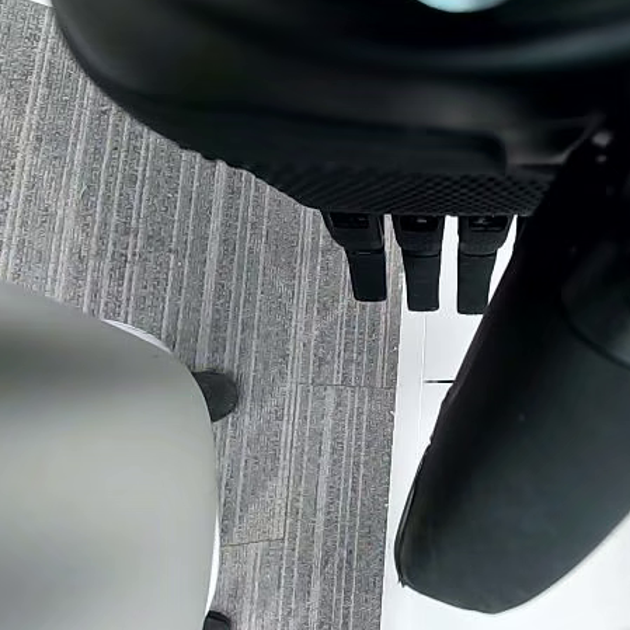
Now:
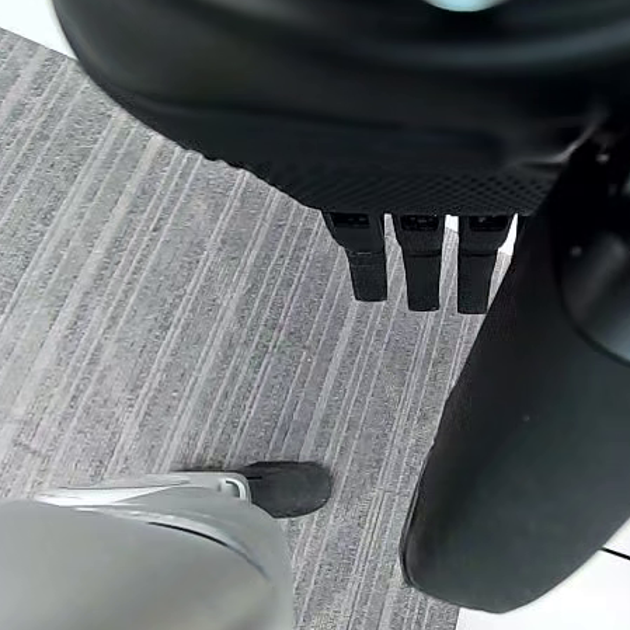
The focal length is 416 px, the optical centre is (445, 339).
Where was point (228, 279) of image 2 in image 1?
[57, 187]
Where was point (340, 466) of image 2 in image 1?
[243, 368]
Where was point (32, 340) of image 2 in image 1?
out of view
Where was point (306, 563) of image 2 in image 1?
[230, 461]
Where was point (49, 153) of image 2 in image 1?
out of view
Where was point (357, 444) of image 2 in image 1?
[256, 343]
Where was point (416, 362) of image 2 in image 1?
[303, 254]
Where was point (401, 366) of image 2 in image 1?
[289, 260]
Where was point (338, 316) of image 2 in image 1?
[204, 214]
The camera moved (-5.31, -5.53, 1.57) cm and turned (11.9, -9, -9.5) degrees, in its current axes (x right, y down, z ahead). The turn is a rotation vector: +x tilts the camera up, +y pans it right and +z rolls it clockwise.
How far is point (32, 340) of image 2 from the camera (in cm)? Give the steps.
Match in image 1: out of view, so can't triangulate
Depth ≈ 48.6 cm
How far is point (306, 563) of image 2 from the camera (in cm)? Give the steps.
Match in image 1: (230, 461)
Lens distortion: small
Corrected for the turn = (230, 461) rotated by (-11.9, 9, 9.5) degrees = (271, 516)
Parallax in y = 516 - 563 = -47 px
Pixels from centre = 516 - 339 = 177 px
Depth = (focal length * move down - pixels from centre * move ahead) / parallax = (416 * (-5.53) - 177 * 1.57) / (-47) = (-2300.48 - 277.89) / (-47) = -2578.37 / (-47) = 54.9 cm
